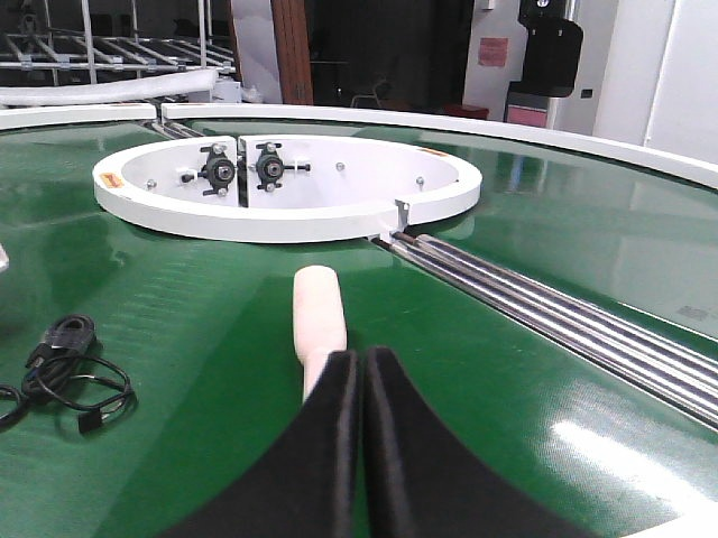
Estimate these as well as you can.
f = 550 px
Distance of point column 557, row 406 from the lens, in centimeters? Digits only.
42
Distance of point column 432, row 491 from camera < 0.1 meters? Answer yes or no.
Yes
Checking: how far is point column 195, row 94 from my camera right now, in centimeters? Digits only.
205
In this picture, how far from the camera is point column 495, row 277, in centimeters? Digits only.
64
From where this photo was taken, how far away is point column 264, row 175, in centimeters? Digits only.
119
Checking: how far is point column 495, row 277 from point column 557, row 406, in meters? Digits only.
0.24
